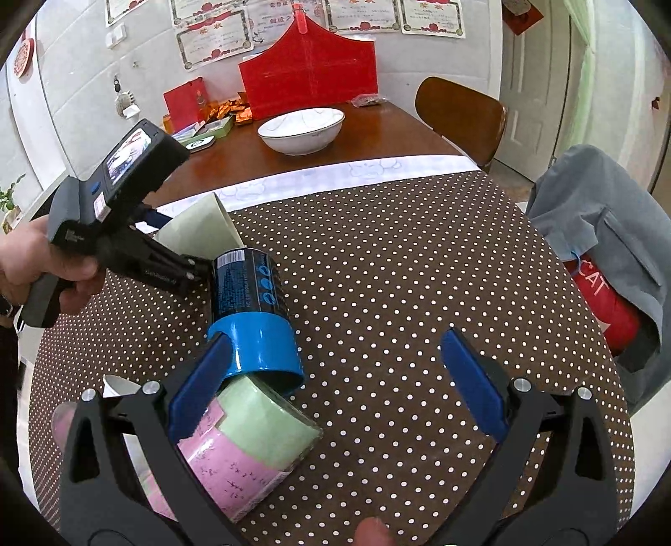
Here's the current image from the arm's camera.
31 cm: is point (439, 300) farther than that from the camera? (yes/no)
No

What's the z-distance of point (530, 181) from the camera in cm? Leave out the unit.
162.1

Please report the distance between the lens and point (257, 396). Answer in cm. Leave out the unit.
11.9

